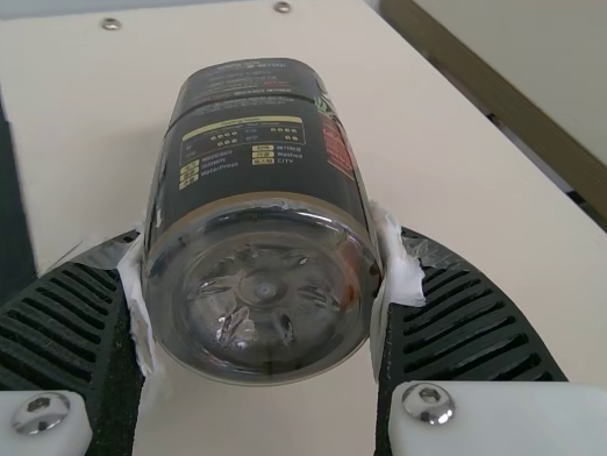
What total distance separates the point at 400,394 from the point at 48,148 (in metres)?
0.24

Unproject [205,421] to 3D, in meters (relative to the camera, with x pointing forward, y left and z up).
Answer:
(0.171, 0.037, -0.074)

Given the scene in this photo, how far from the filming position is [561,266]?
246mm

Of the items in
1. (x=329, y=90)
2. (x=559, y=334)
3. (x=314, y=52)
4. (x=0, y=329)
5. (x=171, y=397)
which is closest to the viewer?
(x=0, y=329)

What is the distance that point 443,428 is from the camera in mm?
60

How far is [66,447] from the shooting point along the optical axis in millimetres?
58

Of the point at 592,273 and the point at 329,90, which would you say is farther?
the point at 329,90

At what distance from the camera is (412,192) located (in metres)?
0.27

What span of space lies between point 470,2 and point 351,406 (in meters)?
0.41

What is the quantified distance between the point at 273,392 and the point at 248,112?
0.11 m

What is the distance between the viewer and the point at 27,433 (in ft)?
0.19

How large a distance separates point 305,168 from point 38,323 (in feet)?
0.21

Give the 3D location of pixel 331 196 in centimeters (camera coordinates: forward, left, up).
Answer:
(10.2, -0.6, 0.7)

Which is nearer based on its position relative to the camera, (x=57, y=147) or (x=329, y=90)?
(x=57, y=147)

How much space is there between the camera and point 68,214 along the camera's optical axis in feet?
0.72

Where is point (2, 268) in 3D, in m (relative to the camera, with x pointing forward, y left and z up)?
(0.198, 0.132, -0.018)

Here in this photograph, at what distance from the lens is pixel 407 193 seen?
0.27 metres

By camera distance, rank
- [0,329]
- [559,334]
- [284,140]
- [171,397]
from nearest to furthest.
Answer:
[0,329] < [284,140] < [171,397] < [559,334]

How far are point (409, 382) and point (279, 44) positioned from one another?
0.32 metres

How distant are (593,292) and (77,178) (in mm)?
276

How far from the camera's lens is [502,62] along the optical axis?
0.38 m

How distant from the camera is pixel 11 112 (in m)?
0.26

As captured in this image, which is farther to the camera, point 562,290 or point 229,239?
point 562,290
